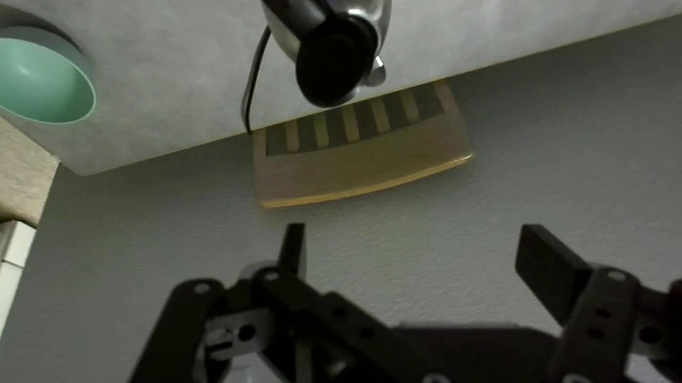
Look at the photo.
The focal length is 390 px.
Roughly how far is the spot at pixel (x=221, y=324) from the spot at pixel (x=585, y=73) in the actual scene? 81.1 cm
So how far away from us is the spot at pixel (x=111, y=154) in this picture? 78.0 cm
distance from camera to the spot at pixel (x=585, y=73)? 71.3 cm
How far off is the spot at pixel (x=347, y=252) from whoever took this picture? 68.0 cm
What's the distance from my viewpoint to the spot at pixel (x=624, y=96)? 67.8 cm
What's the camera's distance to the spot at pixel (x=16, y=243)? 160.1 cm
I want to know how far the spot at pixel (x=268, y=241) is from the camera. 72.7 cm
